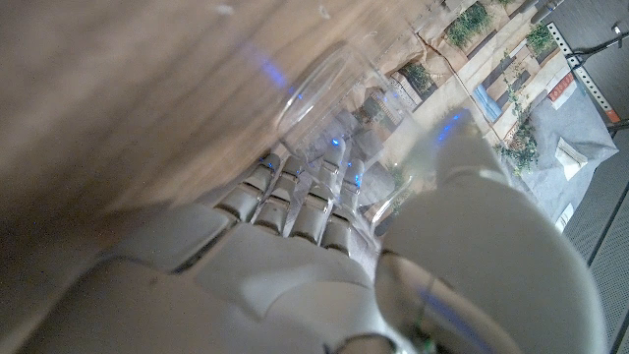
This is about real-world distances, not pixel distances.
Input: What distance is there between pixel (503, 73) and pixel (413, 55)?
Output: About 15.3 inches.
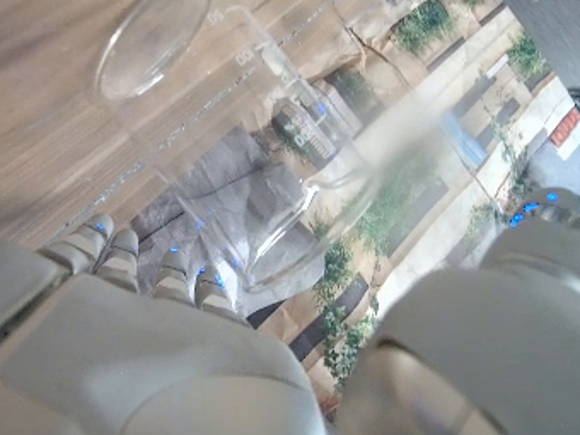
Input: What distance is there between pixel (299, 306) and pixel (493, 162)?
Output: About 23.5 inches.
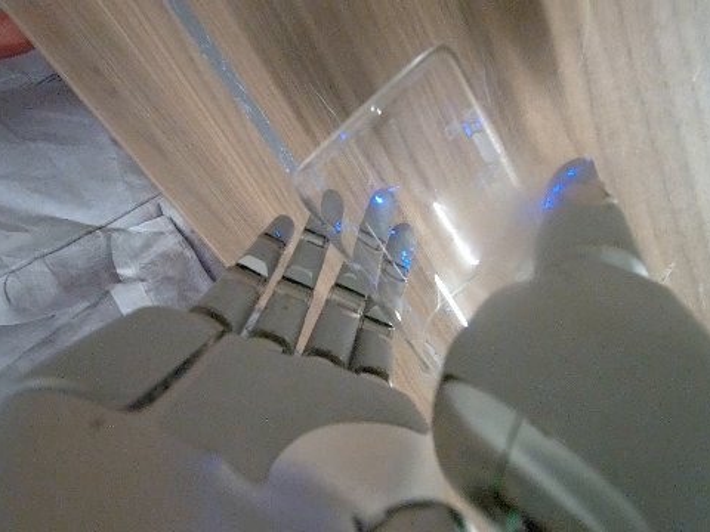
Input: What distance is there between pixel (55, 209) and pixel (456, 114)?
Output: About 17.1 inches.
